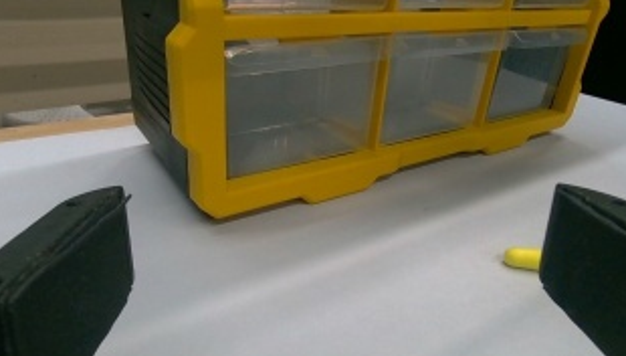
Q: Next: the surface at x=322, y=138 or the surface at x=211, y=296, which is closer to the camera?
A: surface at x=211, y=296
Q: From where the camera stands, is the surface at x=154, y=142 or the surface at x=253, y=9 closer?
A: surface at x=253, y=9
Q: What's the range from the camera to the surface at x=275, y=270 (cm)? Number only.
A: 23
